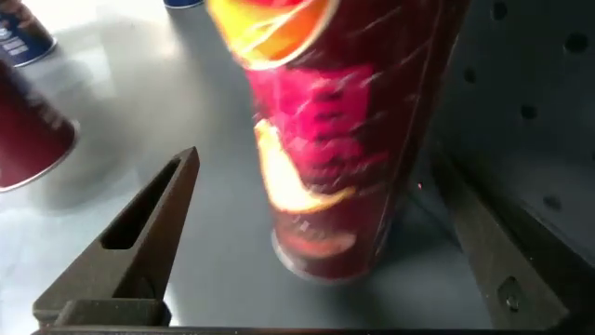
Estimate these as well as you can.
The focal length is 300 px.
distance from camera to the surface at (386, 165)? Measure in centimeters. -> 9
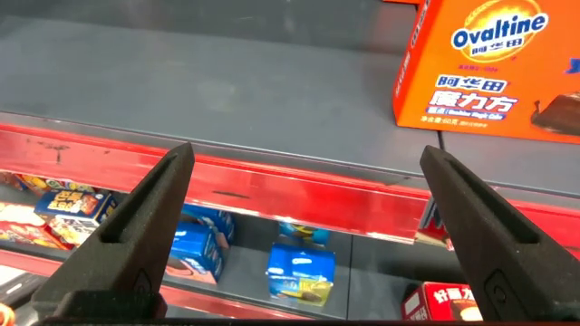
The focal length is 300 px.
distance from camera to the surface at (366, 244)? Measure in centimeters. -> 59
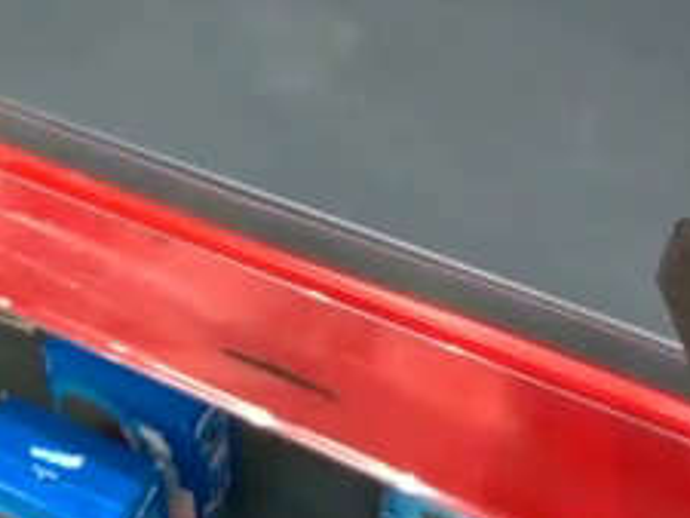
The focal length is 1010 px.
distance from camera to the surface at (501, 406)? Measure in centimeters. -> 20
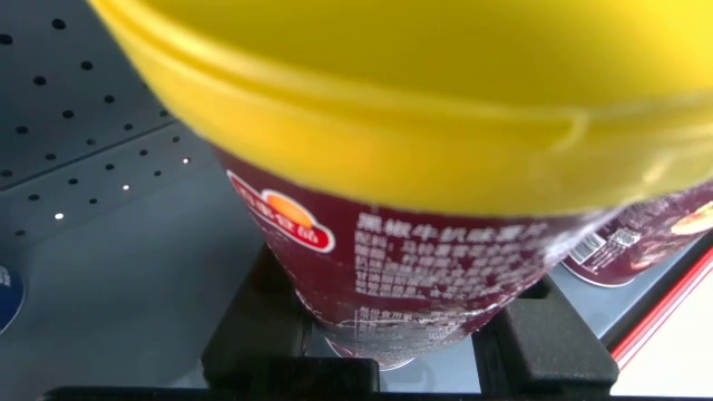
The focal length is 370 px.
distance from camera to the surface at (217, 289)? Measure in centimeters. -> 27
